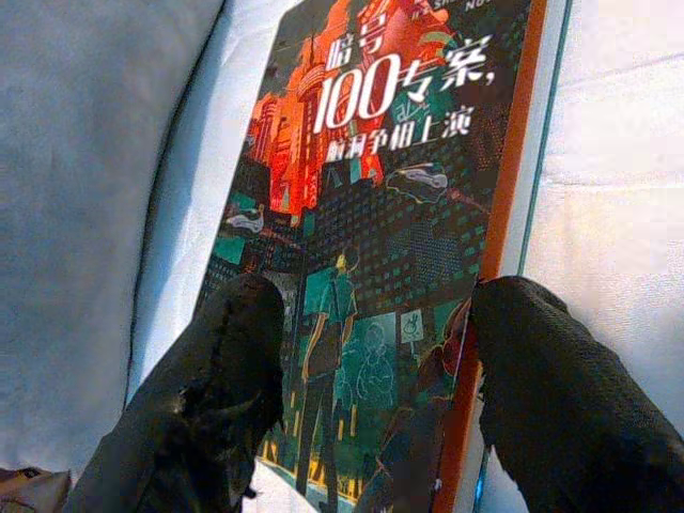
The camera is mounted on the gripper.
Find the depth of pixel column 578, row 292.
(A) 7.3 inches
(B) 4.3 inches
(B) 4.3 inches
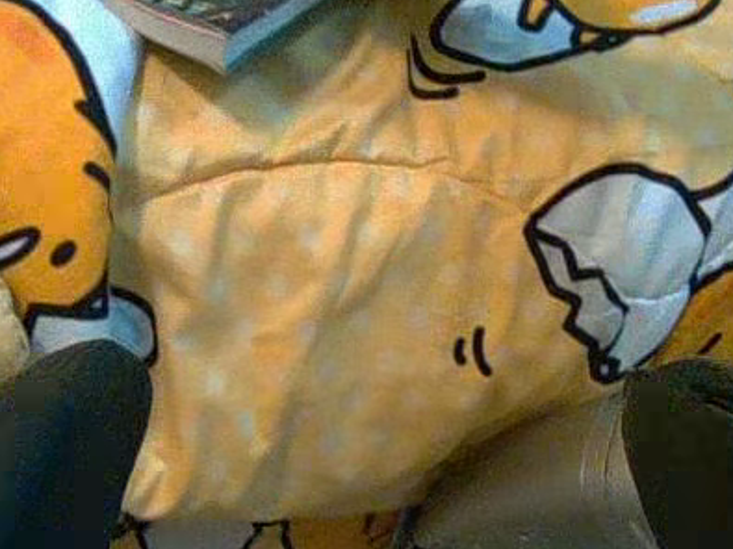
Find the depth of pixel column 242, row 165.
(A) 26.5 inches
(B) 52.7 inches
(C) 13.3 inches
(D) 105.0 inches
(C) 13.3 inches
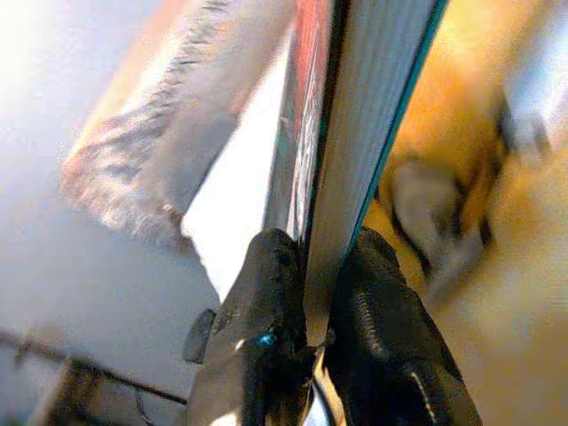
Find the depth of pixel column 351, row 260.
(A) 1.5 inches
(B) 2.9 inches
(B) 2.9 inches
